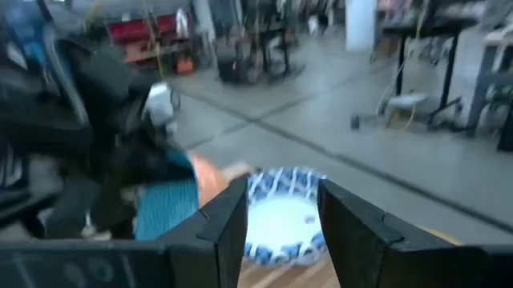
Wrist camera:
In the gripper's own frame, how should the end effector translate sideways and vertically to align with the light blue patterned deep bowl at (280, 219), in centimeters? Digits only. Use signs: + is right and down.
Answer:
[2.2, 20.1]
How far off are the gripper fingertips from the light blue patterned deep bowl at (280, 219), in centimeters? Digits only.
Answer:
32.4
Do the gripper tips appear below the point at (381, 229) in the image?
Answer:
no
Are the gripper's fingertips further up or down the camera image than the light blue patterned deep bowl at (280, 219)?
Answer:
up
